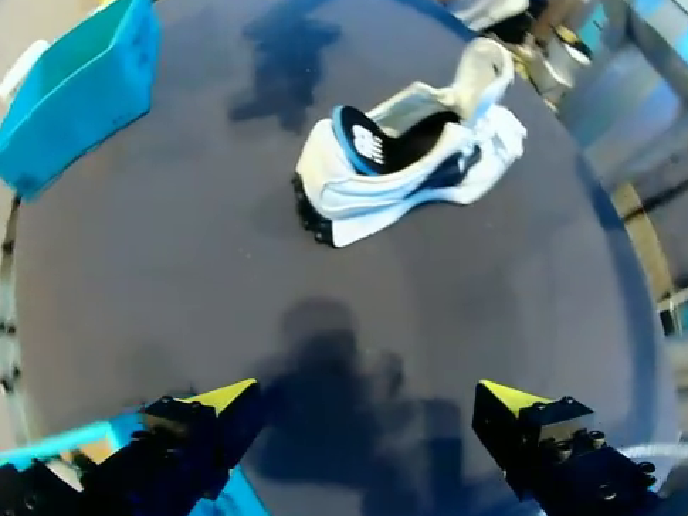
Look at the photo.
distance from camera to the sneaker near (361, 192)? Tell me briefly. Roughly 9.1 inches from the viewpoint.
Seen from the camera, which is farther off, point (156, 156) or point (524, 80)? Tell me briefly. It would be point (524, 80).
what depth is point (441, 475) at
Tell me briefly. Maybe 9.1 inches.
